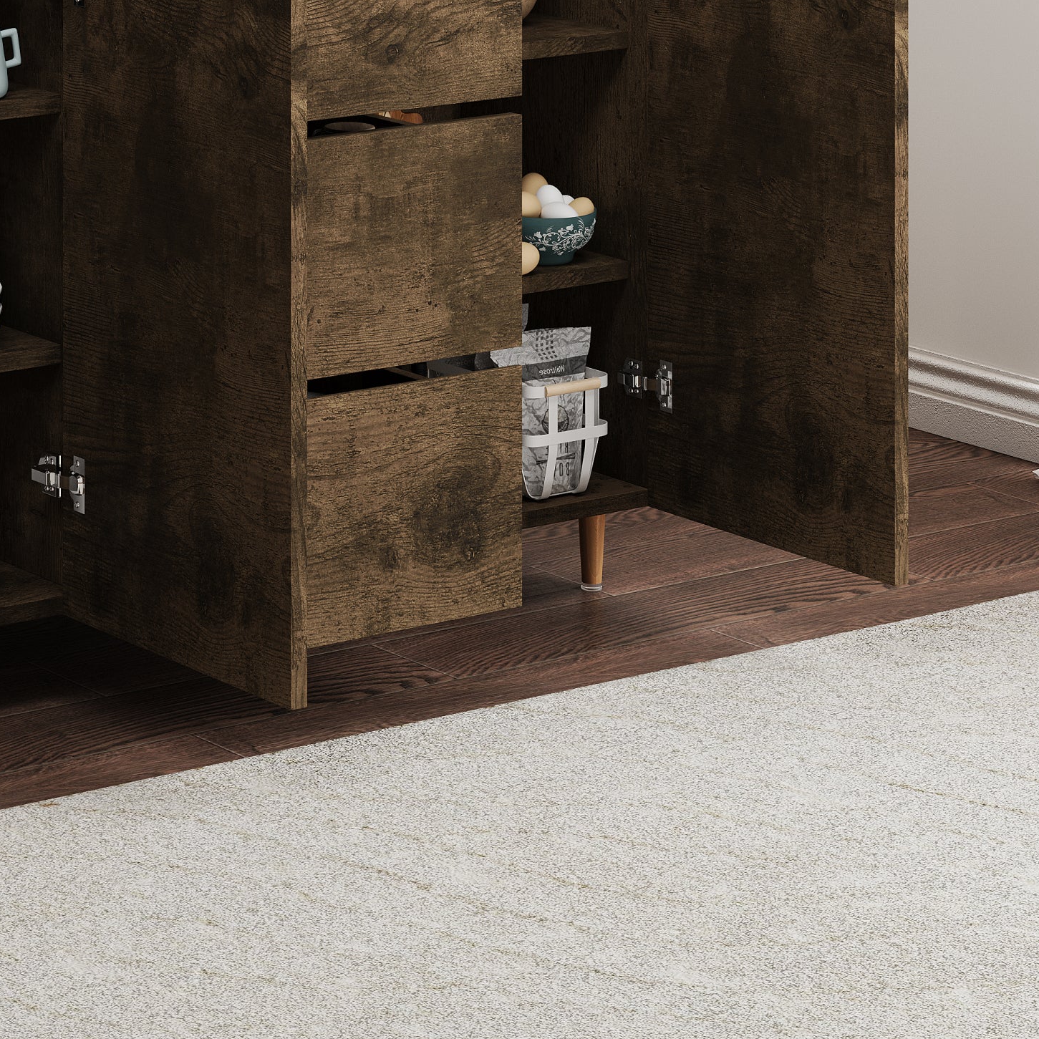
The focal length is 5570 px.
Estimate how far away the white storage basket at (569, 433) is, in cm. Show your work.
Edges: (565, 378), (567, 494)
True size: about 13.7 cm
Size in pixels = sqrt((567 - 565)^2 + (494 - 378)^2) = 116 px
Depth = focal length * true size / size in pixels = 5570 * 13.7 / 116 = 657.8 cm
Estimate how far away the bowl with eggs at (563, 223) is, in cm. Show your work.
Edges: (541, 174), (541, 261)
True size: about 10.1 cm
Size in pixels = 261 - 174 = 87 px
Depth = focal length * true size / size in pixels = 5570 * 10.1 / 87 = 646.6 cm
